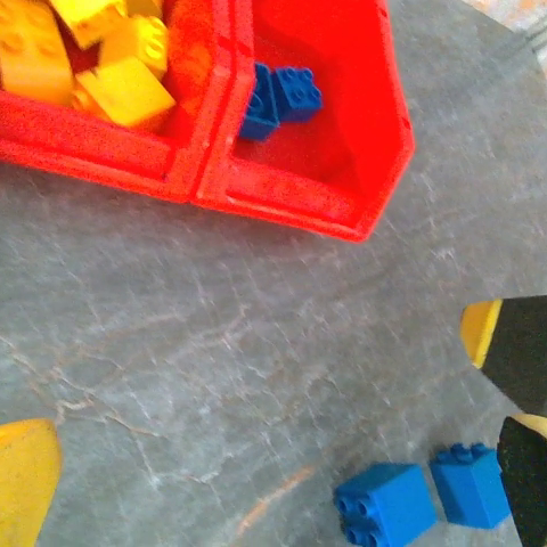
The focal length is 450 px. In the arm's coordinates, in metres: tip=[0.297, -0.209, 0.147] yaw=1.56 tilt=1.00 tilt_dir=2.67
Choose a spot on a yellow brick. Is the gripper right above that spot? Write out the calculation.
Yellow brick: pixel (140, 39)
Where the gripper would land: (106, 453)
Offset right in the picture ≈ -0.019 m (measured parallel to the ground, though from here the point appears right of the landing spot)
Offset up in the picture ≈ 0.206 m
Picture right, in the arm's axes = (cos(yaw), sin(yaw)) = (cos(1.56), sin(1.56)) = (0.011, 1.000)
Picture up, in the arm's axes = (-sin(yaw), cos(yaw)) = (-1.000, 0.011)
Move = offset right * picture right + offset up * picture up = -0.019 * (0.011, 1.000) + 0.206 * (-1.000, 0.011) = (-0.206, -0.017) m
New position = tip + move = (0.297, -0.209) + (-0.206, -0.017) = (0.091, -0.226) m
Distance to move = sqrt((-0.206)^2 + (-0.017)^2) = 0.207 m
Lined up (within 0.02 m)? 0.207 >= 0.02, so no
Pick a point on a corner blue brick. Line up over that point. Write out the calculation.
Corner blue brick: pixel (383, 504)
Where the gripper would land: (106, 453)
Offset right in the picture ≈ 0.134 m
Offset up in the picture ≈ -0.025 m
Picture right, in the arm's axes = (cos(yaw), sin(yaw)) = (cos(1.56), sin(1.56)) = (0.011, 1.000)
Picture up, in the arm's axes = (-sin(yaw), cos(yaw)) = (-1.000, 0.011)
Move = offset right * picture right + offset up * picture up = 0.134 * (0.011, 1.000) + (-0.025) * (-1.000, 0.011) = (0.026, 0.134) m
New position = tip + move = (0.297, -0.209) + (0.026, 0.134) = (0.323, -0.075) m
Distance to move = sqrt(0.026^2 + 0.134^2) = 0.136 m
Lined up before the move (within 0.02 m)? 0.136 >= 0.02, so no
